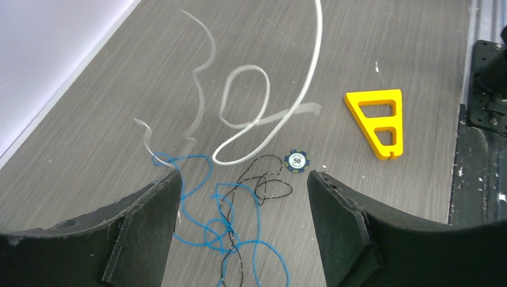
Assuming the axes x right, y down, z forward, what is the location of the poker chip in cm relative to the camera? (7.1, 2.6, 42.1)
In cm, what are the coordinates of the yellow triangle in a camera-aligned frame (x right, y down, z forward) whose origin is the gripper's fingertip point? (21.8, -5.1, 27.8)
